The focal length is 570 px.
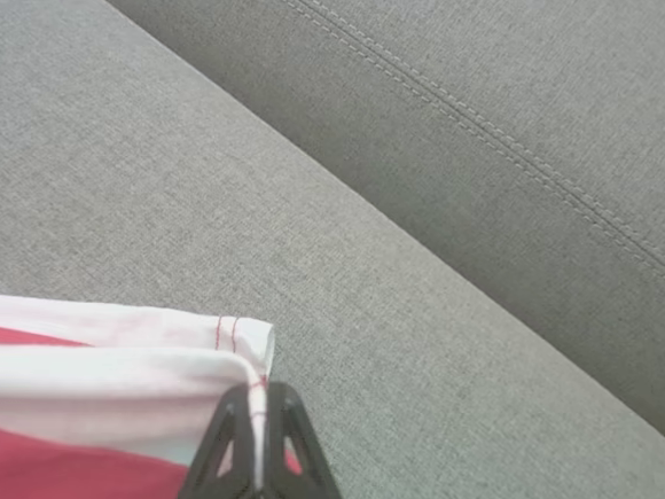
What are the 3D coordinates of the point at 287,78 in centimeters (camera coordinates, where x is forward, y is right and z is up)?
(38.3, -3.0, 10.6)

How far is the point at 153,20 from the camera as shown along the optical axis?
409 mm

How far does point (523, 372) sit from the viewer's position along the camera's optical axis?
22.7 cm

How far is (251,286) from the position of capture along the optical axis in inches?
8.07

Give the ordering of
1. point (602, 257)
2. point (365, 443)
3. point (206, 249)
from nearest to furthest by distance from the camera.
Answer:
point (365, 443)
point (206, 249)
point (602, 257)

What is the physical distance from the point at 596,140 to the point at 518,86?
5.3 centimetres

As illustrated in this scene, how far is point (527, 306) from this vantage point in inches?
14.33

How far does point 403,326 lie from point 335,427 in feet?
0.175

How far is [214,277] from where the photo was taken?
202 mm

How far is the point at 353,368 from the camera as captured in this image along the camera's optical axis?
198mm

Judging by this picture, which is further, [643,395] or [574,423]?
[643,395]

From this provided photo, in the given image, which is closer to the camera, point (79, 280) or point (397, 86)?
point (79, 280)

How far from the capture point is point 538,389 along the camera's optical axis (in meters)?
0.225

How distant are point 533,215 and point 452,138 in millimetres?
64

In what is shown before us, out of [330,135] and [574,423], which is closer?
[574,423]

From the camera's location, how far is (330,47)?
372 millimetres

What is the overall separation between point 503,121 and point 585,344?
14.1cm

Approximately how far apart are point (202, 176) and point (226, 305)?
0.062 m

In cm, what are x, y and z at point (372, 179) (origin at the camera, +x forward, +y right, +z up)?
(37.7, 2.4, 4.3)

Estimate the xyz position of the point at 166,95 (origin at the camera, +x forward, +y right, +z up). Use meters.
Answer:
(0.256, -0.073, 0.067)

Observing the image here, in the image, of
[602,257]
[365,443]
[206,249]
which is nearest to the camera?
[365,443]

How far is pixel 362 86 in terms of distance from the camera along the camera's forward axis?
14.51 inches

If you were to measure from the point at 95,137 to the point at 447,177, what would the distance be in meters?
0.211
